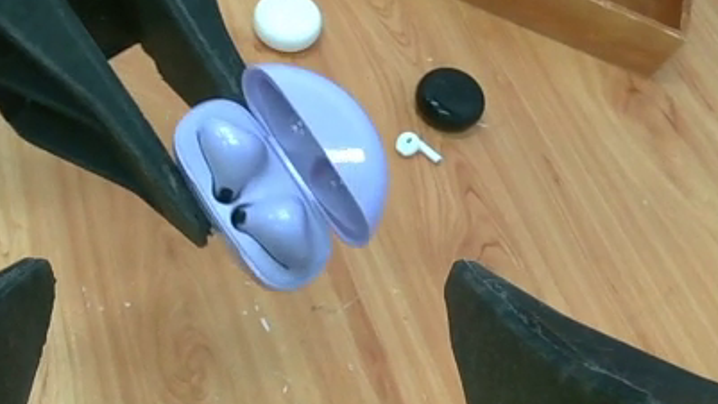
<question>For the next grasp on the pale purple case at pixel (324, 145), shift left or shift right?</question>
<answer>right</answer>
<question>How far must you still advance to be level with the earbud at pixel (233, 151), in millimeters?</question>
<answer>24 mm</answer>
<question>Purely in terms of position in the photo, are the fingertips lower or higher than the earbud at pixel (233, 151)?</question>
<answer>lower</answer>
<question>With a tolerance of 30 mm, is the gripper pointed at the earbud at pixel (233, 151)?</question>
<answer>yes</answer>
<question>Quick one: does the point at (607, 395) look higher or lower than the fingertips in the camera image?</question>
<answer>lower</answer>
